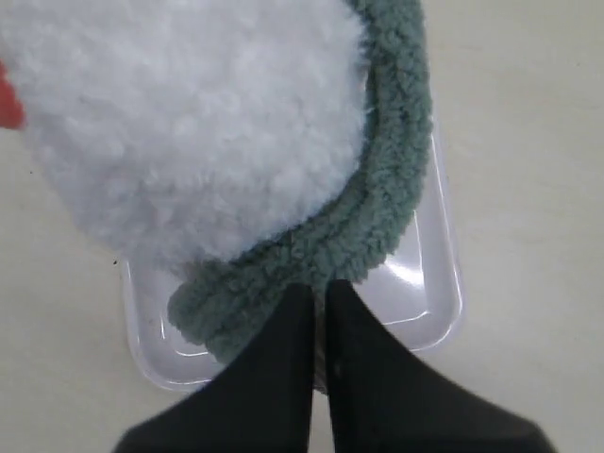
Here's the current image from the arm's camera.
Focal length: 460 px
[INFO] real distance the point at (232, 221) to the point at (226, 20): 0.047 meters.
[INFO] the point at (493, 181) depth from viewpoint: 0.294 meters.
[INFO] distance between the point at (580, 346) and the point at (155, 19): 0.308 meters.
[INFO] the point at (359, 317) depth from viewpoint: 0.095 meters.
[INFO] camera range to the point at (232, 221): 0.117 meters.
[INFO] range to the point at (155, 19): 0.097 meters.
[INFO] deeper of the point at (580, 346) and the point at (226, 20): The point at (580, 346).
